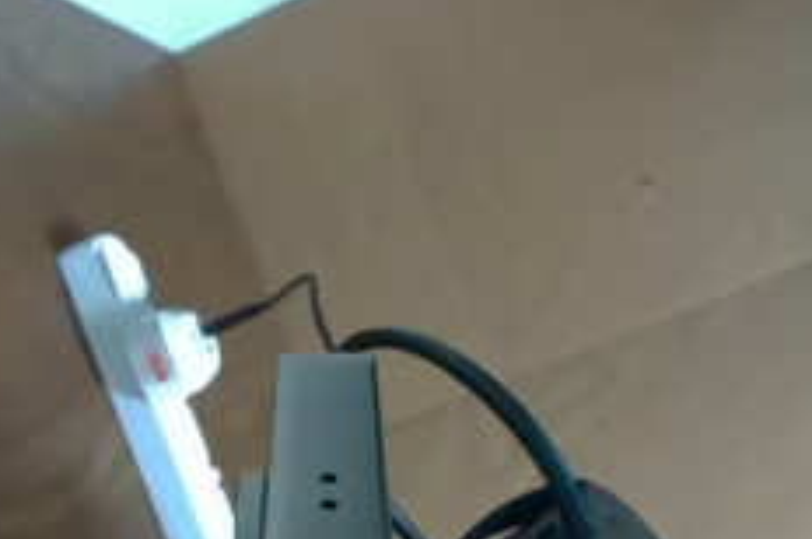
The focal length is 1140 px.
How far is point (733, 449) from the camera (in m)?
0.992
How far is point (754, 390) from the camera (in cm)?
98.9
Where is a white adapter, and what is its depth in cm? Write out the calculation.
Location: (152, 348)
Endpoints: (121, 420), (209, 384)
Size in the image = √((209 − 121)² + (420 − 384)²) = 95 px
Real size ≈ 5.4 cm
Distance = focal length × real size / size in the image = 1140 × 5.4 / 95 = 64.8 cm
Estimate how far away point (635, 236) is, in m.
1.010
